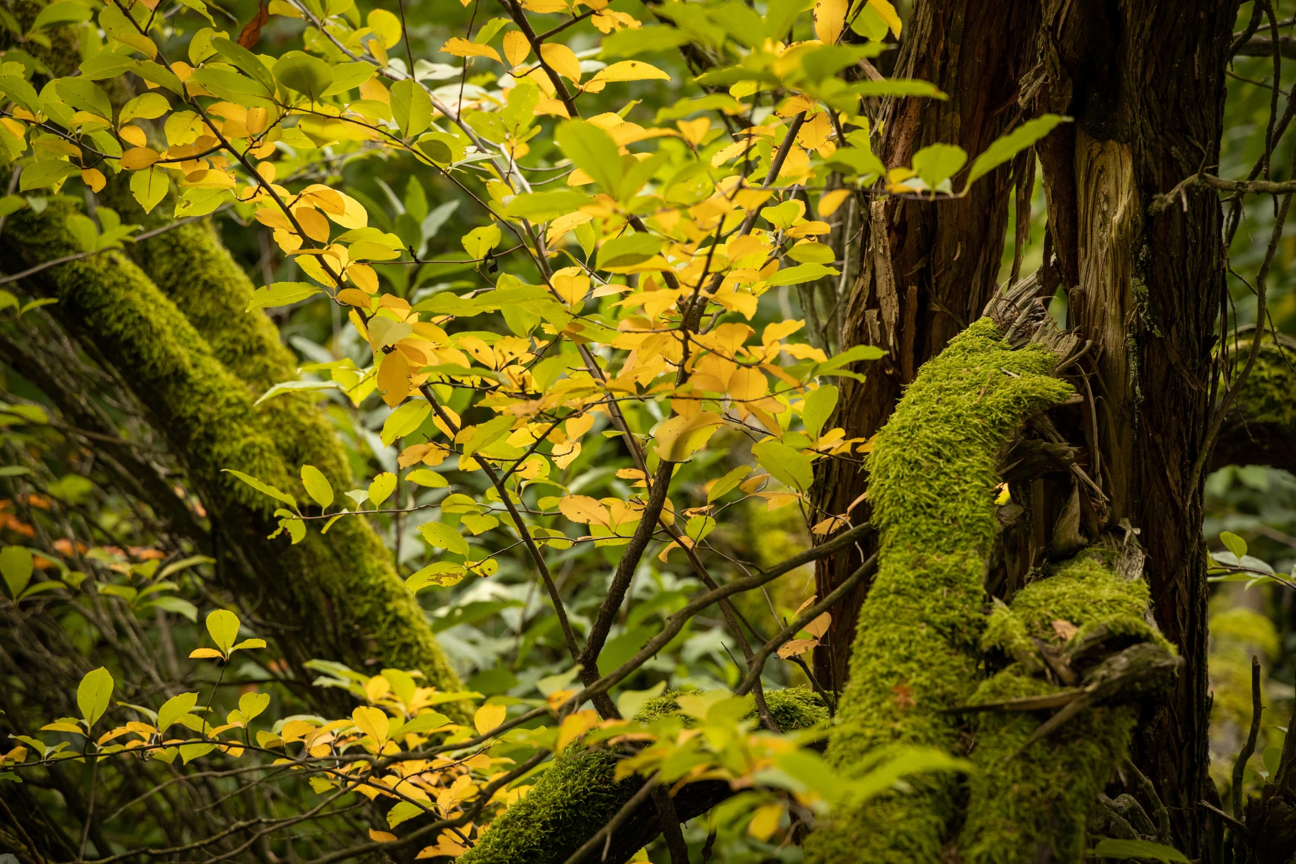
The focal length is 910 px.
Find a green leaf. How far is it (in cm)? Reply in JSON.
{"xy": [1012, 144], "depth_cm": 54.3}
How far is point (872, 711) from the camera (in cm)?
59.8
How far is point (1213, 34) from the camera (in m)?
0.792
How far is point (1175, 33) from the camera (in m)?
0.773
